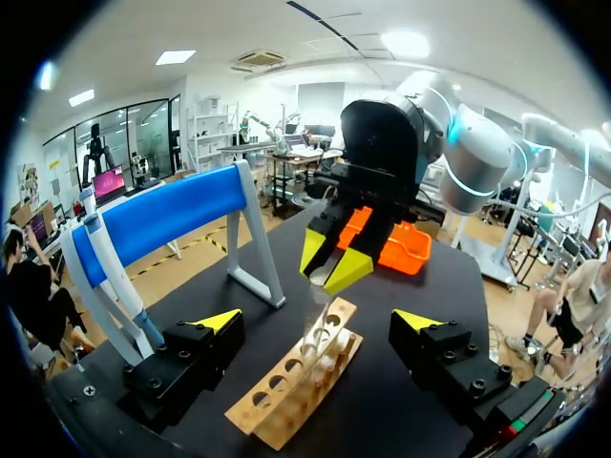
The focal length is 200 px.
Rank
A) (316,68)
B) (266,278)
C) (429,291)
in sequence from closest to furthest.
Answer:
(266,278), (429,291), (316,68)

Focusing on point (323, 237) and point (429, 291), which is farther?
point (429, 291)

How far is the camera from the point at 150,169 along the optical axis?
149.93 inches

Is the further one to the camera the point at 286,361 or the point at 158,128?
the point at 158,128

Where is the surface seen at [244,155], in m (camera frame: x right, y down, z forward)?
(-1.693, -2.011, 4.399)

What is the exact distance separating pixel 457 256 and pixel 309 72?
5.058 metres

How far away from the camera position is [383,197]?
0.179 m

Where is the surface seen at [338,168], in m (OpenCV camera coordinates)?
(0.025, -0.076, 0.211)

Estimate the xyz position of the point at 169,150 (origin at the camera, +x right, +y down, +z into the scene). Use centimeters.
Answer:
(-387.4, -234.6, 399.0)

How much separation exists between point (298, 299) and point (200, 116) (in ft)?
14.975

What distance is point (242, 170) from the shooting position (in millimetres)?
283

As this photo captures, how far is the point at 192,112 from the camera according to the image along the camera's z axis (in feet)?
10.498

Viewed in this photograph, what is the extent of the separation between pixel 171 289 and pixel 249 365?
148.2 cm

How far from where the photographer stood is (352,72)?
339.5 cm

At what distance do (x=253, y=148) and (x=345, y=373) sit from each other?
319.4 cm

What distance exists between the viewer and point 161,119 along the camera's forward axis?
3.437 metres

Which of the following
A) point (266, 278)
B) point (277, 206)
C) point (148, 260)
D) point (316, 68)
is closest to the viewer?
point (266, 278)

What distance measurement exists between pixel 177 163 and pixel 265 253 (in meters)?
5.685

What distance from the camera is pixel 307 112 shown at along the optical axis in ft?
17.104

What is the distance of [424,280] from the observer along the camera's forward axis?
18.67 inches

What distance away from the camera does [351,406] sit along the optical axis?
0.221m

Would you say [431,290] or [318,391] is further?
[431,290]

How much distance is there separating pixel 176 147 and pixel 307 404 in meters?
5.906
